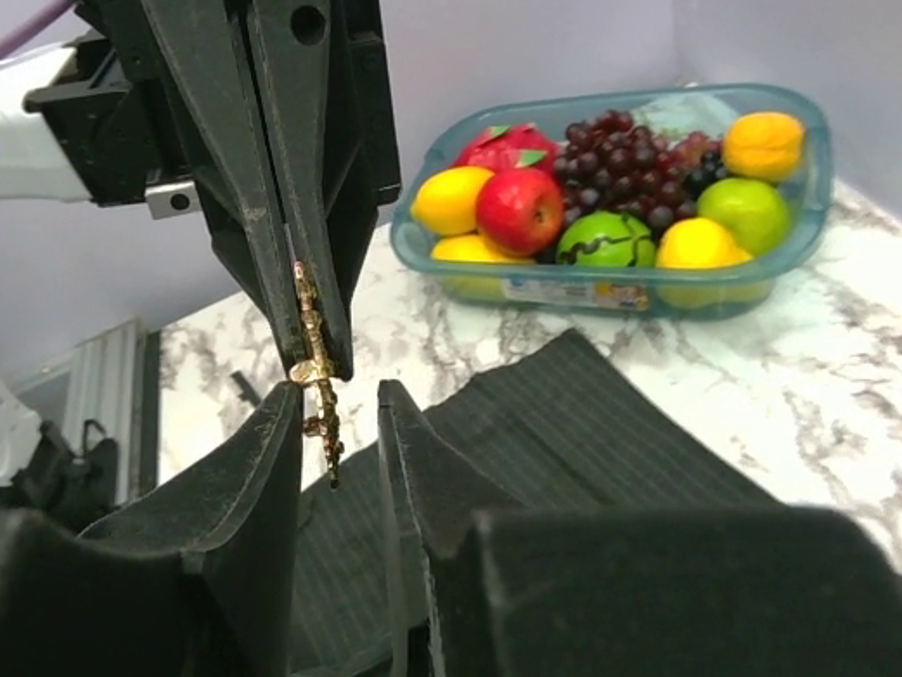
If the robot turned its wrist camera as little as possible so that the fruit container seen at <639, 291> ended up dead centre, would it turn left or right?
right
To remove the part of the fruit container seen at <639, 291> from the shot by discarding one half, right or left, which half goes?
right
